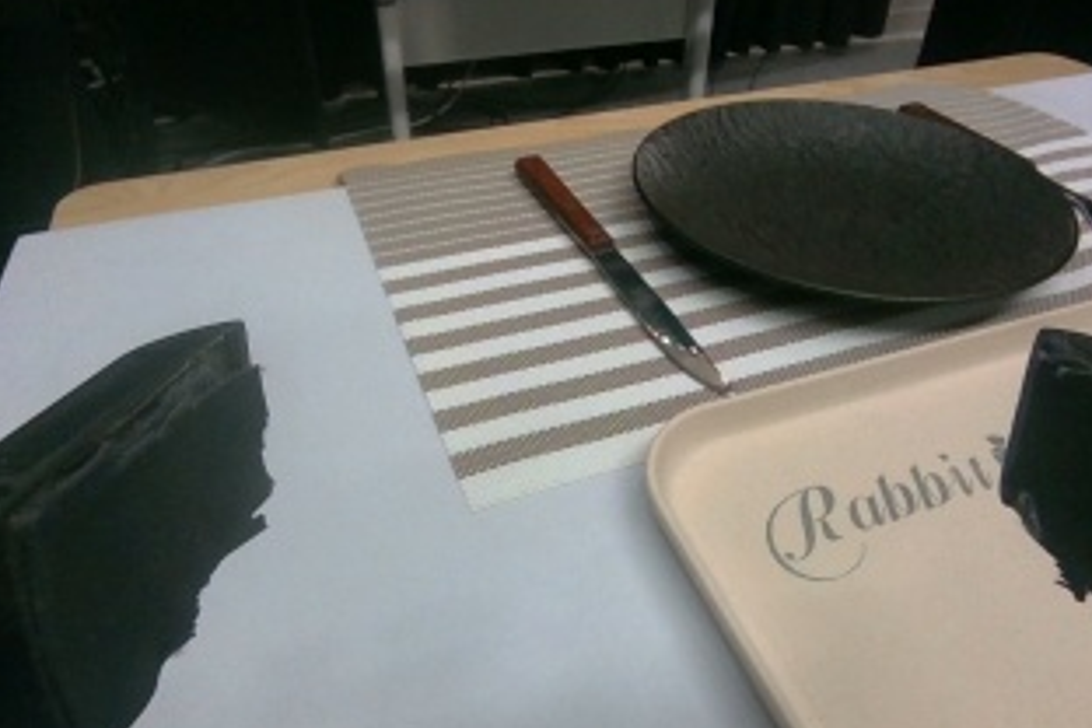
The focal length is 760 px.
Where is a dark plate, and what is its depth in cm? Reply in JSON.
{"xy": [845, 197], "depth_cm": 39.1}
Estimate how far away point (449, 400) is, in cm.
28.1
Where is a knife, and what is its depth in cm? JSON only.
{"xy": [547, 187], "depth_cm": 39.6}
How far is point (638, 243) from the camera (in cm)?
36.8
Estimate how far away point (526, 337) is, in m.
0.310
